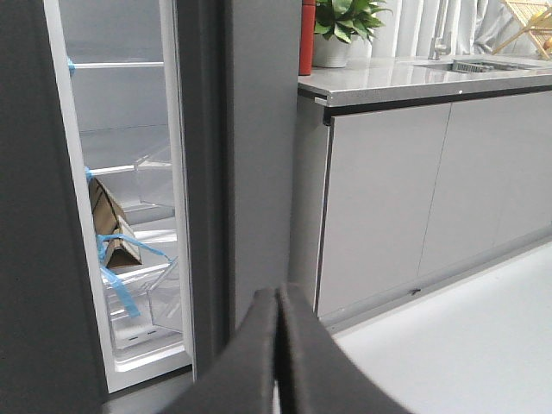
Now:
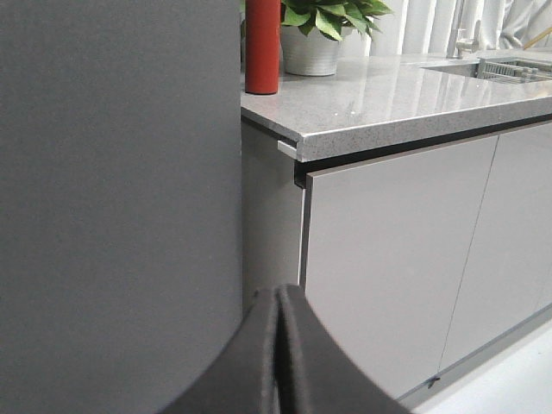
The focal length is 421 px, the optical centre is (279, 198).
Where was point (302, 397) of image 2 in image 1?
on the gripper
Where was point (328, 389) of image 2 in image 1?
on the gripper
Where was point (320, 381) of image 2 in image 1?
on the gripper
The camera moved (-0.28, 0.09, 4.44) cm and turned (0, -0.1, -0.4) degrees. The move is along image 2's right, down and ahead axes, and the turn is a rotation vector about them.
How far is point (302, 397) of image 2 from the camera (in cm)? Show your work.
In image 1: it moves with the camera, so can't triangulate
Estimated depth ≈ 6.6 cm
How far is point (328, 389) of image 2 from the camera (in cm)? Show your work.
In image 1: it moves with the camera, so can't triangulate
Estimated depth ≈ 6.8 cm
